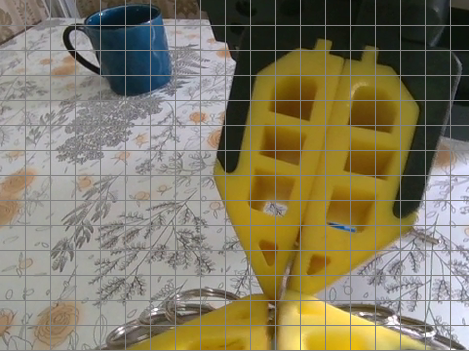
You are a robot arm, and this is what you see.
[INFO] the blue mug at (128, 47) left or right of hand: Left.
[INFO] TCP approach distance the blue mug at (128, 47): 37.4 centimetres.
